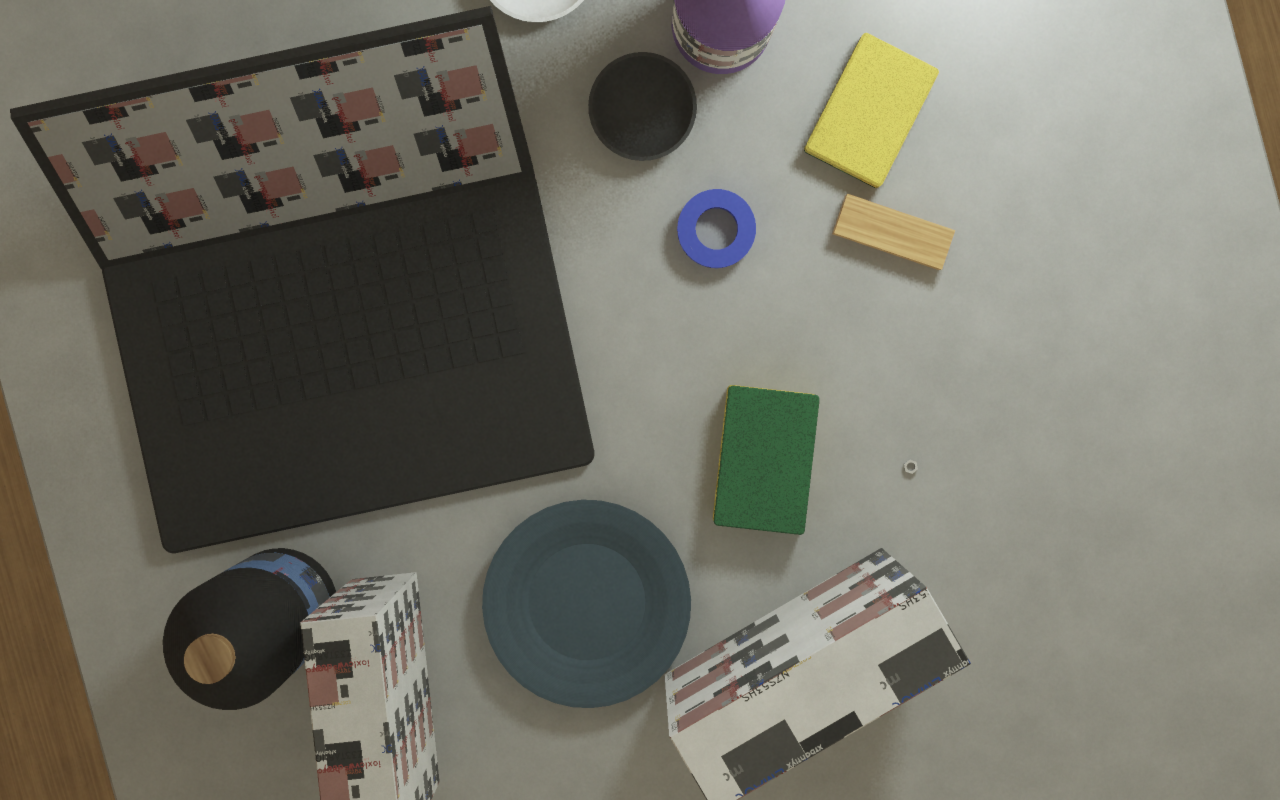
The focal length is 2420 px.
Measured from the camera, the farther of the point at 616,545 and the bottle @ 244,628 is the point at 616,545.
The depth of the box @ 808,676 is 1.6 metres.
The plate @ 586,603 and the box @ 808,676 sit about 0.3 metres from each other.
